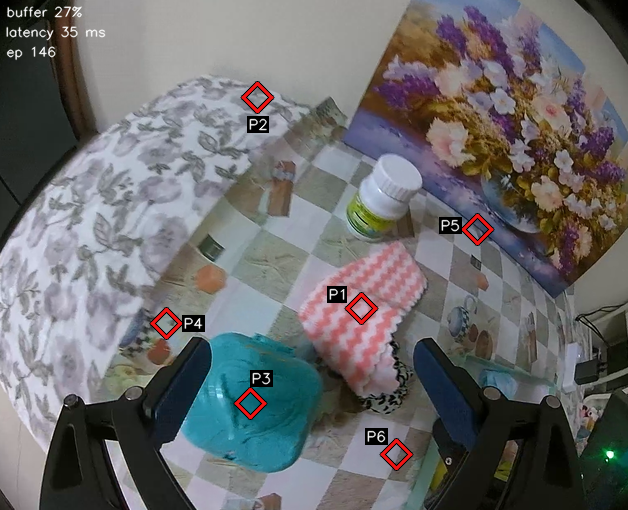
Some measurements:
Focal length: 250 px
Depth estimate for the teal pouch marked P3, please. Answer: Around 12.6 centimetres.
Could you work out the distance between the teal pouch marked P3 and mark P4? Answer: Around 13.1 centimetres.
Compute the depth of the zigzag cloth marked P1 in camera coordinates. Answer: Around 22.4 centimetres.
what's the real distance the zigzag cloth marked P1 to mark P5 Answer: Around 31.8 centimetres.
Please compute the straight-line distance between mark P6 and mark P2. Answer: Around 59.6 centimetres.
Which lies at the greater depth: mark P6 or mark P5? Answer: Mark P5.
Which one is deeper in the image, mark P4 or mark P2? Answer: Mark P2.
